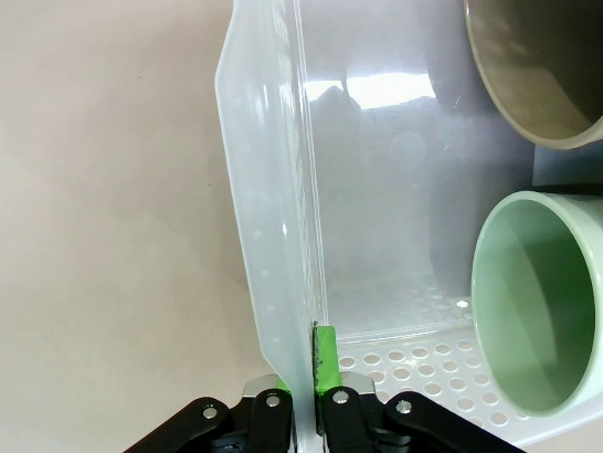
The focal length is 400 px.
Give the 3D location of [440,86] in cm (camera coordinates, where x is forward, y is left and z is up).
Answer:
(16.1, -6.1, 6.1)

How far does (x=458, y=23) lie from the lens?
0.151 m

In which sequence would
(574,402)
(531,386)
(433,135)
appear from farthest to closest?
(433,135) → (531,386) → (574,402)

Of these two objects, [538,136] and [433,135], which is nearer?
[538,136]

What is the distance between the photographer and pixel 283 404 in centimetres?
9.3

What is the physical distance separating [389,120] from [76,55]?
13.8 centimetres

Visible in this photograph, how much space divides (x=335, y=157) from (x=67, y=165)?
12.0cm

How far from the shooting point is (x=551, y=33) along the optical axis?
142mm

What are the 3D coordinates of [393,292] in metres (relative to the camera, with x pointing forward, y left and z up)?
(0.198, -0.047, -0.033)

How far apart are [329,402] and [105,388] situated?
0.566 feet

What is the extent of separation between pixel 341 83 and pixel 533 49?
0.090 metres

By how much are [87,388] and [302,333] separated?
0.183 metres

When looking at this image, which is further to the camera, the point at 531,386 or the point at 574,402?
the point at 531,386

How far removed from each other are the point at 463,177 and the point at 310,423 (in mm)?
130

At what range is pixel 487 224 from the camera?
0.538ft

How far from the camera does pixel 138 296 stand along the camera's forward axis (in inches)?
7.16

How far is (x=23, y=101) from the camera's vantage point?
0.475 ft

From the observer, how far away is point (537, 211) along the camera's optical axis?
6.08 inches

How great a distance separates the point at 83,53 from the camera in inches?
5.50

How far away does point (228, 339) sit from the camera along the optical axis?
19.1cm

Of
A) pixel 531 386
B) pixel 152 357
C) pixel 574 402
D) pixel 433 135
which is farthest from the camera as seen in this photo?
pixel 152 357

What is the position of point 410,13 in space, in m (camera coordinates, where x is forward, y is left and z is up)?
(0.149, -0.046, 0.090)
